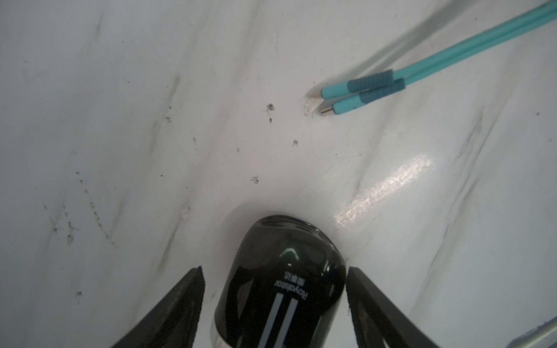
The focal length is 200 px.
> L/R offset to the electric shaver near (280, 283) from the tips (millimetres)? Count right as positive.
2
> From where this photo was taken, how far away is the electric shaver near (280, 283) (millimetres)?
86
